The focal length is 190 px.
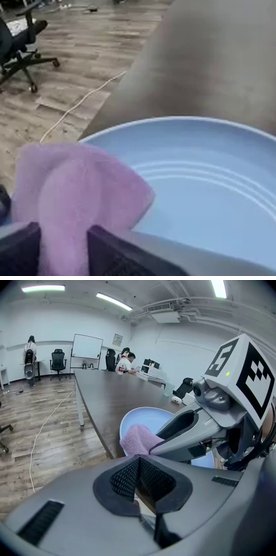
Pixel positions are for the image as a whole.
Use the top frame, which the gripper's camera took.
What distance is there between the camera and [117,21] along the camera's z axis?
2.494m

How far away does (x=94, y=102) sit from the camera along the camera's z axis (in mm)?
1404

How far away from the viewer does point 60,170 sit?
0.105 meters

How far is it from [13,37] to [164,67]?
58.32 inches

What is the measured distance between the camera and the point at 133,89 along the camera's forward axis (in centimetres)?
23.3

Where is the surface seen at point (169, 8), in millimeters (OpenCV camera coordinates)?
(93, -298, 429)

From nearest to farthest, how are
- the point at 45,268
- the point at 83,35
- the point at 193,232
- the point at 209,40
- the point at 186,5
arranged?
the point at 45,268
the point at 193,232
the point at 209,40
the point at 186,5
the point at 83,35

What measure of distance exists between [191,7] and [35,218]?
522 mm

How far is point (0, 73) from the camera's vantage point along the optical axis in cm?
173.2

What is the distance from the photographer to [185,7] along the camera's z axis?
17.02 inches

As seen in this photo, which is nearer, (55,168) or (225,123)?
(55,168)

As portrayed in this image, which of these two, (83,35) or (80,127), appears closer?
(80,127)

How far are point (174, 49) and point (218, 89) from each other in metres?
0.104

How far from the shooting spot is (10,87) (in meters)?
1.560

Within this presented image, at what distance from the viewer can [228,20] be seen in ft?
1.238

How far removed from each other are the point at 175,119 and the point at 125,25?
266.3cm

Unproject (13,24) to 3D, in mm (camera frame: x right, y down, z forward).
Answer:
(-1090, -1109, 1401)

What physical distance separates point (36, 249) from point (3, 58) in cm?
162.7

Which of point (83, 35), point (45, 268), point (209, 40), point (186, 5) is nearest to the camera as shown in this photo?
point (45, 268)

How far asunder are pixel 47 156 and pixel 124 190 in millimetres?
52

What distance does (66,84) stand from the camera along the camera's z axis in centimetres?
155.6

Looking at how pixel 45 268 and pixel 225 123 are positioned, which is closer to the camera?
pixel 45 268

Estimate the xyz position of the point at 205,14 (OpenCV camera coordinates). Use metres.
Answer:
(0.161, -0.254, 0.396)
